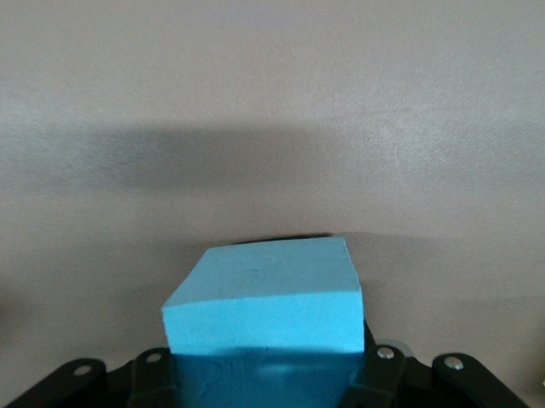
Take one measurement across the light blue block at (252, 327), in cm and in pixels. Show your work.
Actual span ≈ 6.1 cm
Edge pixels: (166, 333), (362, 320)
Apparent span = √((362 − 166)² + (333 − 320)²) = 196 px
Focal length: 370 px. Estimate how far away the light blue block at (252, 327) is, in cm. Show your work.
Distance = focal length × actual span ÷ apparent span = 370 × 6.1 ÷ 196 = 11.5 cm
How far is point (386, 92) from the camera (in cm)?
16.9
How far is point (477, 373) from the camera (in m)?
0.101
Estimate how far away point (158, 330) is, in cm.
18.2
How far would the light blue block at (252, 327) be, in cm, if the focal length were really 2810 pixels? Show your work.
Distance = focal length × actual span ÷ apparent span = 2810 × 6.1 ÷ 196 = 87.5 cm
